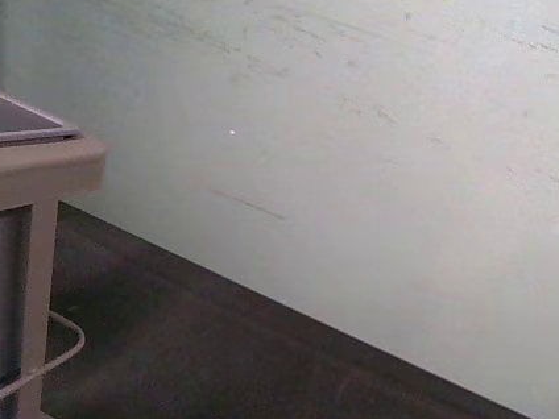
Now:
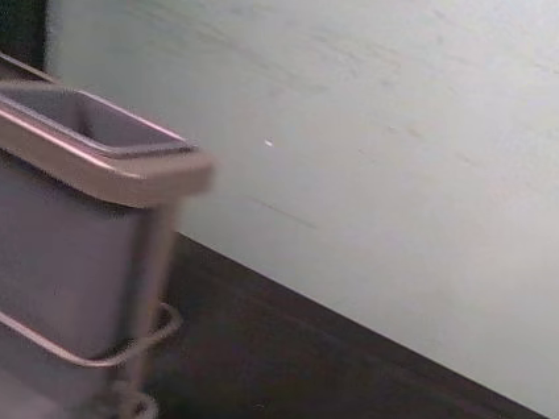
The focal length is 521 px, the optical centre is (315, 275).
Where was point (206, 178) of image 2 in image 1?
[99, 170]
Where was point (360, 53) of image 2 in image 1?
[323, 32]
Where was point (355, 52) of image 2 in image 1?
[318, 31]
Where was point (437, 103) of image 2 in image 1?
[406, 83]
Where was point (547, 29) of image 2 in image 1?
[520, 0]
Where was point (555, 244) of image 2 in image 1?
[535, 229]
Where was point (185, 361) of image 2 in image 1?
[123, 379]
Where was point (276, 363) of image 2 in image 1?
[229, 374]
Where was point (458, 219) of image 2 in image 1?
[433, 206]
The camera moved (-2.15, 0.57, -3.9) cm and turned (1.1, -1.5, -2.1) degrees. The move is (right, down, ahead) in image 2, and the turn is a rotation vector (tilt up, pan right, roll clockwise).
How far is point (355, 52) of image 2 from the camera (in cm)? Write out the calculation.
In image 1: (318, 31)
Lens distortion: small
Without the rotation = (318, 31) rotated by (-1.1, 1.5, 2.1) degrees = (340, 43)
Disparity in x = 340 - 355 = -15 px
Pixels from centre = 340 - 315 = 25 px
Depth = (focal length * move right - pixels from centre * move ahead) / disparity = (521 * (-2.15) - 25 * (-3.9)) / (-15) = (-1120.15 - (-97.5)) / (-15) = -1022.65 / (-15) = 68.2 cm
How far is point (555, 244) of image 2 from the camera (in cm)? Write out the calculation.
In image 1: (535, 229)
Lens distortion: small
Without the rotation = (535, 229) rotated by (-1.1, 1.5, 2.1) degrees = (552, 247)
Disparity in x = 552 - 555 = -3 px, too small to triangulate
Depth ~ 67.4 cm
